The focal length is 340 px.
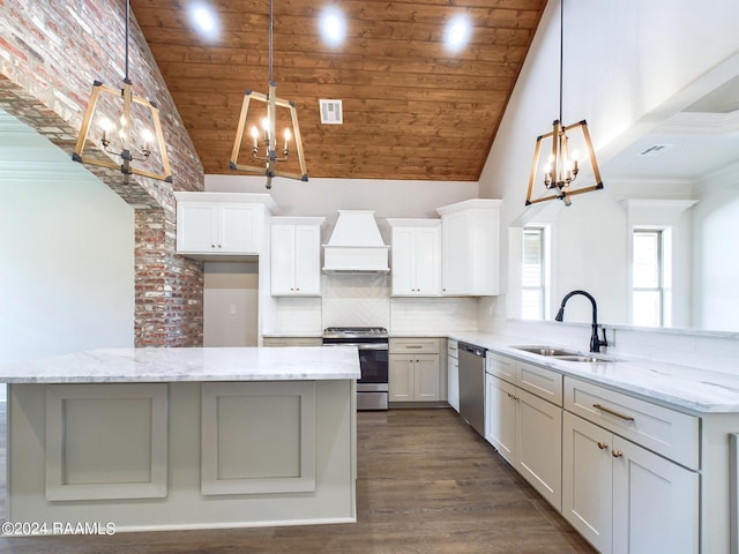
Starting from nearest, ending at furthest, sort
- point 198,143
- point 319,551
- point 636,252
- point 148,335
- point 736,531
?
point 736,531 → point 319,551 → point 636,252 → point 148,335 → point 198,143

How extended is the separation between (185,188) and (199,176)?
1.54 ft

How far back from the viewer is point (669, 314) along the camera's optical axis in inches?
77.3

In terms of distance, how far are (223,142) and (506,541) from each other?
15.3ft

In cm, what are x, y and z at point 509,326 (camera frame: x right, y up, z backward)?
(155, -54, -376)

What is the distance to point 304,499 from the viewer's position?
1.94 m

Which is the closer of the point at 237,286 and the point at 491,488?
the point at 491,488

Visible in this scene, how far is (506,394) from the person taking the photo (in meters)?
2.69

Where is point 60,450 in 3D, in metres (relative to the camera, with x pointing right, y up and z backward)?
(-1.69, -0.95, -1.86)

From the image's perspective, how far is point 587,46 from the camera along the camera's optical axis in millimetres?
2652

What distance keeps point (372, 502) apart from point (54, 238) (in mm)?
4833

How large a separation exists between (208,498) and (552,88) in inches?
161

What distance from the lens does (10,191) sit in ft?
13.7

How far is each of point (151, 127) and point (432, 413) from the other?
4.28 meters

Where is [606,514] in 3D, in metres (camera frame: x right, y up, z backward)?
(1.14, -1.14, -1.64)

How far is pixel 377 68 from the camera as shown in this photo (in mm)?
3592

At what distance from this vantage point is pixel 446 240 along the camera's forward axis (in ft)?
14.0

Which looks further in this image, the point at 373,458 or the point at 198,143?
the point at 198,143

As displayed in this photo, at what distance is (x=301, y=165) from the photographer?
205cm

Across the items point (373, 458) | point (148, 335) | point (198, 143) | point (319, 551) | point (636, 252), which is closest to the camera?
point (319, 551)

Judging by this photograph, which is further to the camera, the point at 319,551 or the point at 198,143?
the point at 198,143

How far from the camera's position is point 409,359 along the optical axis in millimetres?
4121

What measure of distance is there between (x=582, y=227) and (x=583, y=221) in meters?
0.06
